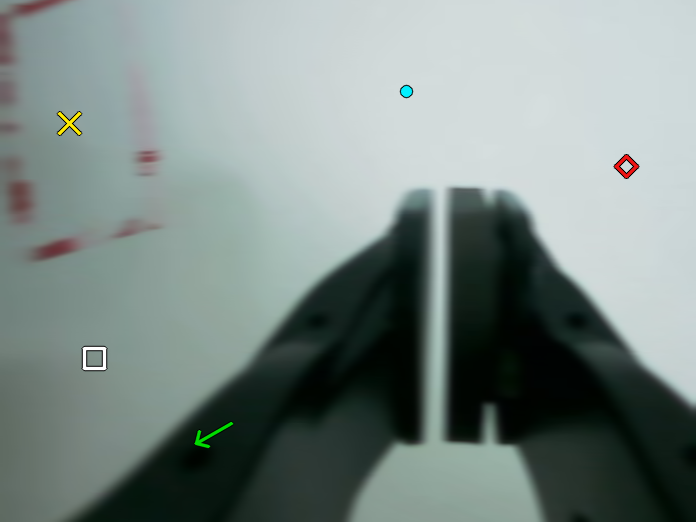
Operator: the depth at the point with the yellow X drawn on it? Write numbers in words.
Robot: Thirty-six centimetres.
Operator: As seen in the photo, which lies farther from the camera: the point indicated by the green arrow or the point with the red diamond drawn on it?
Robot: The point with the red diamond drawn on it.
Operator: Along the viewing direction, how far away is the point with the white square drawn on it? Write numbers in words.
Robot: Thirty-three centimetres.
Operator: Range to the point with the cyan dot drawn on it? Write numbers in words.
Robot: Thirty centimetres.
